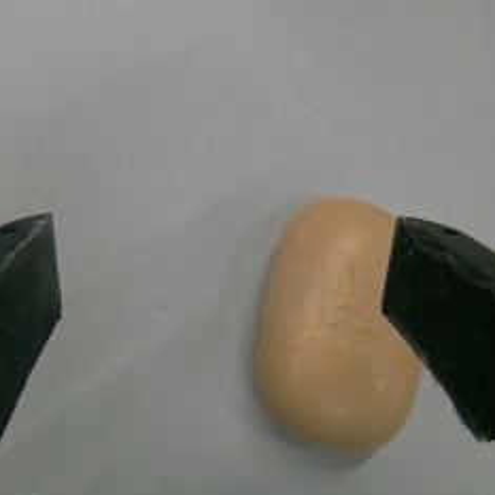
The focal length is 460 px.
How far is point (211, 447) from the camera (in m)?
0.163
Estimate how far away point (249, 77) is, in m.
0.219
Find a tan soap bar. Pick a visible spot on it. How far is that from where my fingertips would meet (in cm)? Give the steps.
Where the fingertips would meet: pixel (213, 235), depth ~ 10.8 cm
Tan soap bar: pixel (338, 364), depth ~ 15.1 cm
Forward = object depth - fingertip depth = 15.1 - 10.8 = 4.3 cm
Right of the fingertips ~ 4.3 cm
Down from the fingertips ~ 4.0 cm
Total distance = sqrt(forward**2 + right**2 + down**2) = sqrt(4.3**2 + 4.3**2 + 4.0**2) = 7.3 cm
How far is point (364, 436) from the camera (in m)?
0.150
